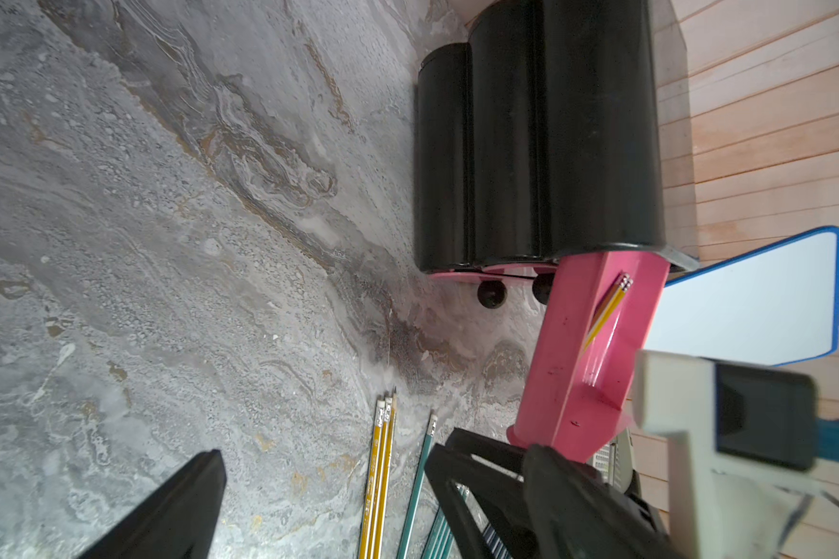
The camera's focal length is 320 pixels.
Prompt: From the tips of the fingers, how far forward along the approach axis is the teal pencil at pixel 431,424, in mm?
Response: 160

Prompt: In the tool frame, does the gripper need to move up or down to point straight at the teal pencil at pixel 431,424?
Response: down

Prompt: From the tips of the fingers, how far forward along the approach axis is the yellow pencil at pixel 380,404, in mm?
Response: 139

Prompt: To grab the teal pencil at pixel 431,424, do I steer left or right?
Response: right

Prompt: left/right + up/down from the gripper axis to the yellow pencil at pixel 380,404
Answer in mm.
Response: right by 6, then down by 128

